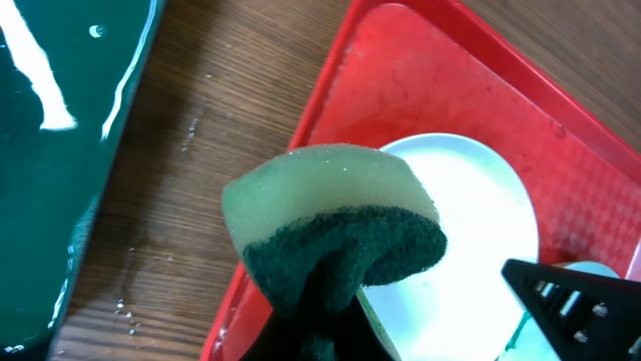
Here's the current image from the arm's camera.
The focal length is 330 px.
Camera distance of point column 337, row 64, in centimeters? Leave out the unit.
19.8
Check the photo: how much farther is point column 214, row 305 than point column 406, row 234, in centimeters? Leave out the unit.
11.7
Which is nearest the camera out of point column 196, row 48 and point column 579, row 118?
point column 196, row 48
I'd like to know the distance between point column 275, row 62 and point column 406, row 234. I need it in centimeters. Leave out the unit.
15.0
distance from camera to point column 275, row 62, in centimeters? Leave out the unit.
19.0
